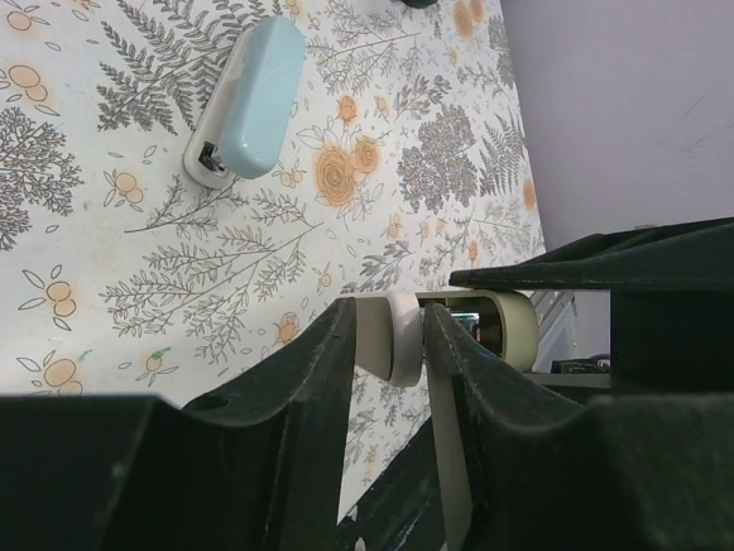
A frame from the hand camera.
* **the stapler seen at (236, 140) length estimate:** 0.107 m
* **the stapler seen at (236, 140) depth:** 0.246 m
